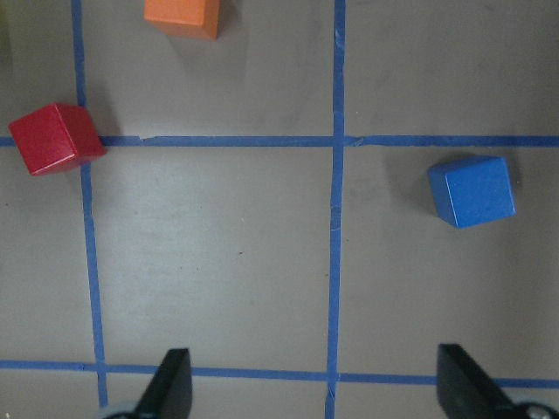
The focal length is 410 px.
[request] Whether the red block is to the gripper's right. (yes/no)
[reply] no
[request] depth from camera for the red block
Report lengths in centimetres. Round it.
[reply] 35 cm
